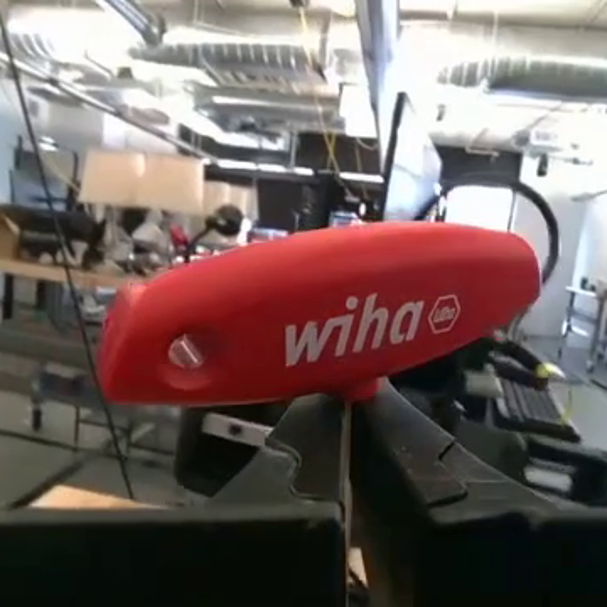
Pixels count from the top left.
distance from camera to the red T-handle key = 0.080 m
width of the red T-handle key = 0.026 m
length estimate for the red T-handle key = 0.072 m
